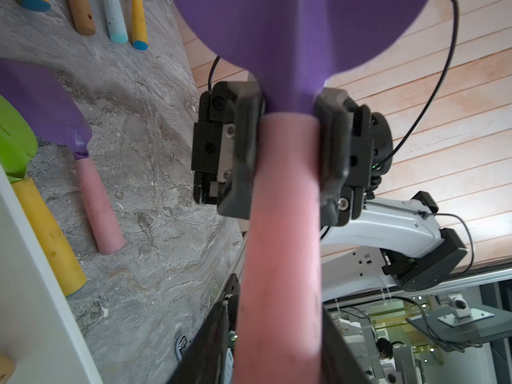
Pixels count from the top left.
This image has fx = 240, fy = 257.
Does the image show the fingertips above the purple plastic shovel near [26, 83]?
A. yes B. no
B
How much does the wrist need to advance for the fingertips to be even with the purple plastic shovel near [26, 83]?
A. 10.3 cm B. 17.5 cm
B
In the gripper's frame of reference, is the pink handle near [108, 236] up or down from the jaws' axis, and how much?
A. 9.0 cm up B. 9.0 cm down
B
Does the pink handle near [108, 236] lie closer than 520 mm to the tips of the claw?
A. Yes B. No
A
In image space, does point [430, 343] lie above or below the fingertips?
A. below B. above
A
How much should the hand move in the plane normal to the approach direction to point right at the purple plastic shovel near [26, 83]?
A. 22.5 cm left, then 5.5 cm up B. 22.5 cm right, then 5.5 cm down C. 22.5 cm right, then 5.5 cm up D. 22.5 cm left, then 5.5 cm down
A
